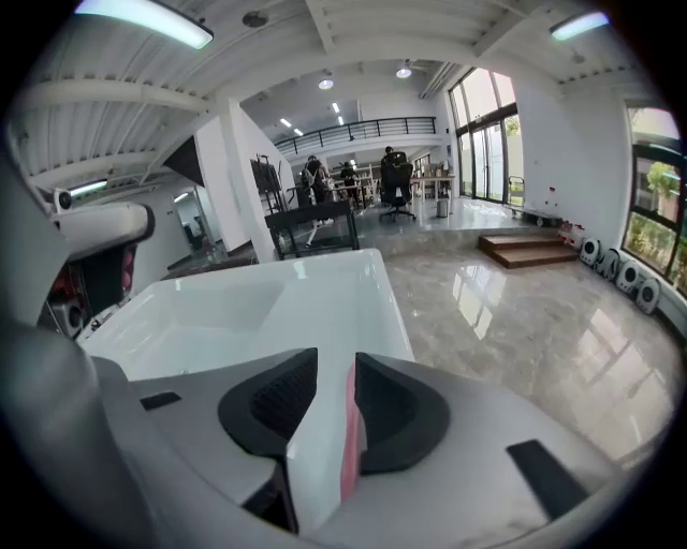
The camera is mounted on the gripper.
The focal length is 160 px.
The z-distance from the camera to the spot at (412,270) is 169 cm.
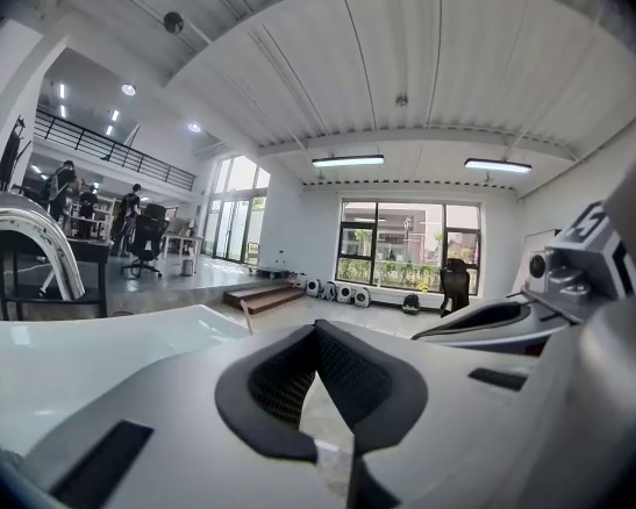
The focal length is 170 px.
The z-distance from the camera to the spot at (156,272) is 225 cm.
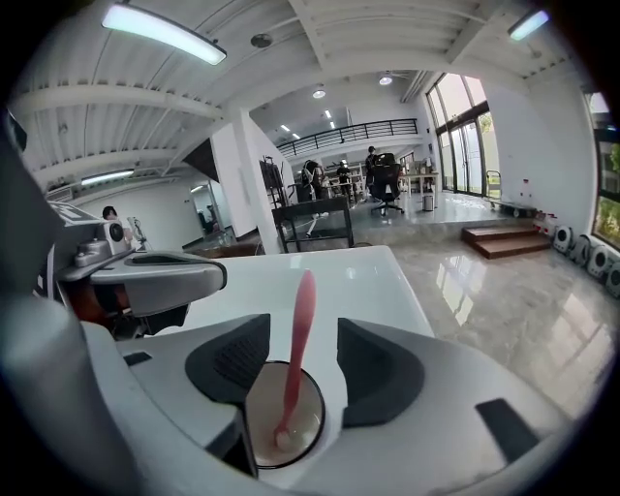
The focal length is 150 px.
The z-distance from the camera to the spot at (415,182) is 414 cm.
